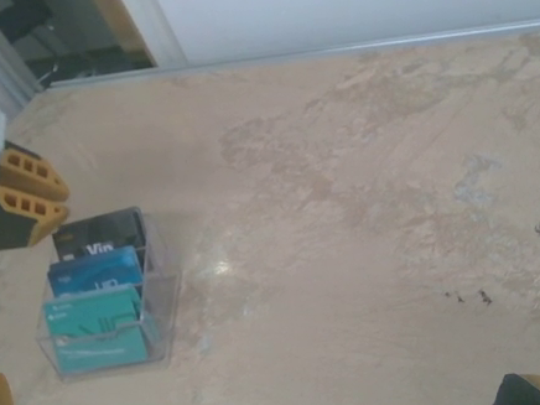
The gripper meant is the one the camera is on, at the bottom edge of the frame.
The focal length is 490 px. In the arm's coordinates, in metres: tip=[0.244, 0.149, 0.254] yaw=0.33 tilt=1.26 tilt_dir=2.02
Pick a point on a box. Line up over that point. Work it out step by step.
Box: pixel (114, 326)
Where the gripper would land: below the image
Gap right in the image ≈ -0.199 m
Gap up in the image ≈ 0.173 m
Image right, in the arm's axes = (cos(yaw), sin(yaw)) = (cos(0.33), sin(0.33)) = (0.946, 0.324)
Image up, in the arm's axes = (-sin(yaw), cos(yaw)) = (-0.324, 0.946)
Move = gap right × image right + gap up × image up = -0.199 × (0.946, 0.324) + 0.173 × (-0.324, 0.946) = (-0.244, 0.099) m
Target = tip + move = (0.244, 0.149) + (-0.244, 0.099) = (0.000, 0.248) m
Length of the move = √((-0.244)² + 0.099²) = 0.263 m
Lined up before the move (within 0.02 m)? 0.263 ≥ 0.02, so no
